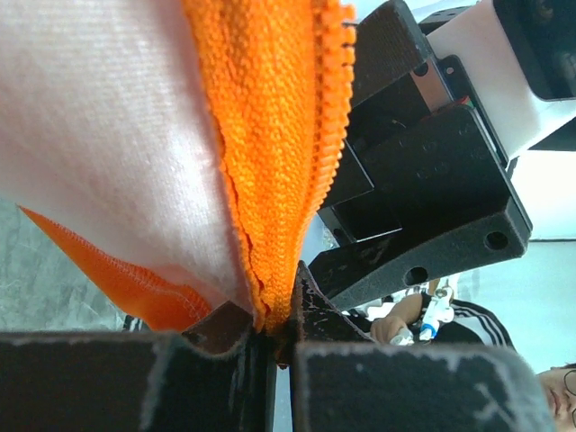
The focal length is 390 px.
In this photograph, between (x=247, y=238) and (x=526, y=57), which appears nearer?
(x=247, y=238)

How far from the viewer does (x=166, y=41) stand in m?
0.074

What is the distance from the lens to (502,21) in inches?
5.11

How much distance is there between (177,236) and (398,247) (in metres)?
0.096

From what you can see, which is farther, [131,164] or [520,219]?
[520,219]

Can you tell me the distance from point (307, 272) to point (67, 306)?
18.3 centimetres

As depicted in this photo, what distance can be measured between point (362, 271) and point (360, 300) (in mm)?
12

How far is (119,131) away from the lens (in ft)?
0.257

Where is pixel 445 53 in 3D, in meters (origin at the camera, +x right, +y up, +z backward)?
(0.058, 0.059, -0.139)

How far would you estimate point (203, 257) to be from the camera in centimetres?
9.9

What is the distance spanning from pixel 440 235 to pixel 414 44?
69 mm

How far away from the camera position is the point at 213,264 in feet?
0.326

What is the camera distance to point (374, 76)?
12.9 cm

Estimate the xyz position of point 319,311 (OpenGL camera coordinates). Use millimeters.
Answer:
(8, -23, -92)

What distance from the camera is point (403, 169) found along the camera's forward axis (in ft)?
0.519

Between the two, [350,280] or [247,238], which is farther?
[350,280]

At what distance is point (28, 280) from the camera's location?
0.216m

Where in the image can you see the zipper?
(334, 108)
